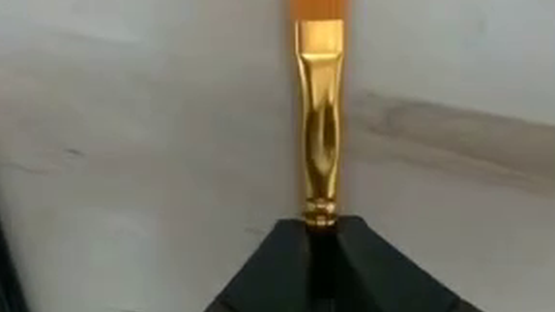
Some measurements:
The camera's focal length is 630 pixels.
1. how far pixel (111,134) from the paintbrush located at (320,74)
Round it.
3 centimetres.
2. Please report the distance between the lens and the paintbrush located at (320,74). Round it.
10 centimetres.
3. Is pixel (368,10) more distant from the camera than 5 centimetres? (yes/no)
Yes.
